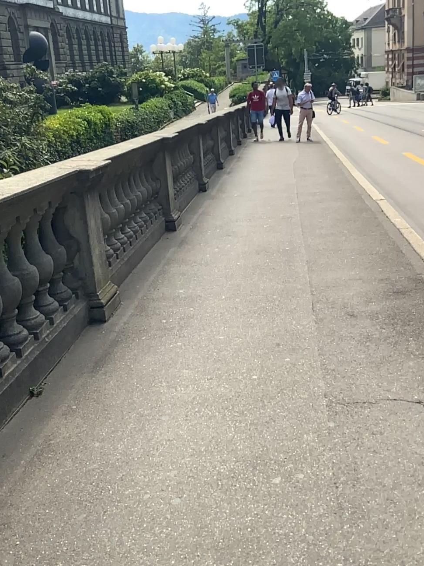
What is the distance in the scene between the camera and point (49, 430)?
134 inches

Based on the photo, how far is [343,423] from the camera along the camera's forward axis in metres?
3.40

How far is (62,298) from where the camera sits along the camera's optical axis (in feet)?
14.4

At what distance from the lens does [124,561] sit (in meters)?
2.44

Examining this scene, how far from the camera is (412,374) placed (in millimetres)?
3901

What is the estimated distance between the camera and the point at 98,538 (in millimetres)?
2572

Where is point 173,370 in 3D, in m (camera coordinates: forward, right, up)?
(4.13, -0.23, -0.52)

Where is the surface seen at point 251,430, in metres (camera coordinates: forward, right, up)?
(3.37, 0.19, -0.71)

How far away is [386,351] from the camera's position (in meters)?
4.27

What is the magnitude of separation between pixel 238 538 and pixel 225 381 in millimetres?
1475

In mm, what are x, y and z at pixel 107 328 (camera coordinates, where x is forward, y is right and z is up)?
(4806, -715, -311)

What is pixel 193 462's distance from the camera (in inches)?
121

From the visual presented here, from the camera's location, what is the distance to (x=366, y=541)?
2.48 metres

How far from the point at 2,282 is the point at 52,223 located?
0.76m
